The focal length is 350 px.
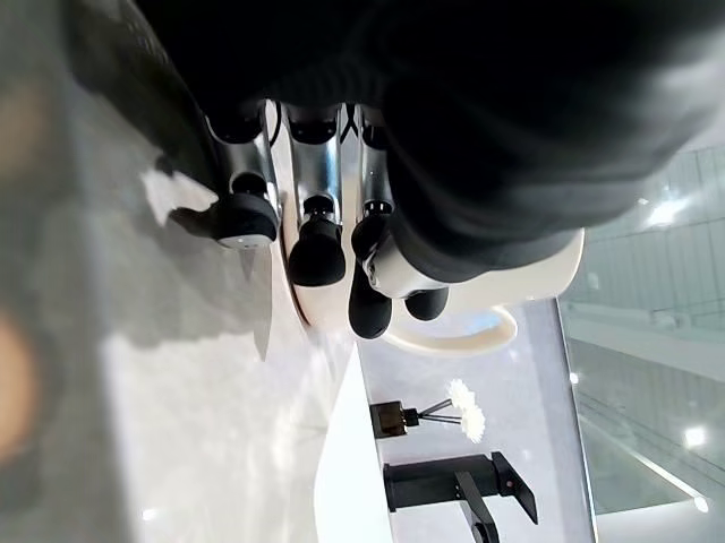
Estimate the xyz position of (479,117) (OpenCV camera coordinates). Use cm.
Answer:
(1.5, -2.5, 5.0)

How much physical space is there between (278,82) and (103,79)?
32mm

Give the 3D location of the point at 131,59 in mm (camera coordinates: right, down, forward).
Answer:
(-49, -48, 72)

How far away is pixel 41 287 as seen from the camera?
50mm

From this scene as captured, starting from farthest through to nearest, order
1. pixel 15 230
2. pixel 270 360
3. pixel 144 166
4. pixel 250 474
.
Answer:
1. pixel 270 360
2. pixel 250 474
3. pixel 144 166
4. pixel 15 230

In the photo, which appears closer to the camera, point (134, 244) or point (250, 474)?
point (134, 244)

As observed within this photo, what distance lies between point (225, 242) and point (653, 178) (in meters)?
0.096

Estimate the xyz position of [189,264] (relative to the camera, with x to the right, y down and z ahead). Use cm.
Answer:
(-4.2, -0.7, 8.1)

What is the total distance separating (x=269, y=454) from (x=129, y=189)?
0.081 meters

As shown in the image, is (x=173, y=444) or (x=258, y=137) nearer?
(x=173, y=444)

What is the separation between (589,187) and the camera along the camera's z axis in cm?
5.2

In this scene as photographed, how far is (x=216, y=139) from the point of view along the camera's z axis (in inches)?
3.78

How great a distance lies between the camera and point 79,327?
0.176ft

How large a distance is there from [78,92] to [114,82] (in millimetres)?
11

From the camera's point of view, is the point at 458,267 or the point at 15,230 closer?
the point at 15,230

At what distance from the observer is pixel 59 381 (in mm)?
50

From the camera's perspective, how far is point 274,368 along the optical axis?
12.4 centimetres

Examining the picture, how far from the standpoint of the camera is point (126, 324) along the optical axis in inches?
2.36

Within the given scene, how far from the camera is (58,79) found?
5.4cm

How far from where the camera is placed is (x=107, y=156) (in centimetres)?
6.1

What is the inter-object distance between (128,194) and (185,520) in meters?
0.062

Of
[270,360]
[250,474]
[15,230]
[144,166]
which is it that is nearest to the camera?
[15,230]

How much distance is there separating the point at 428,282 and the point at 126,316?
0.064 m
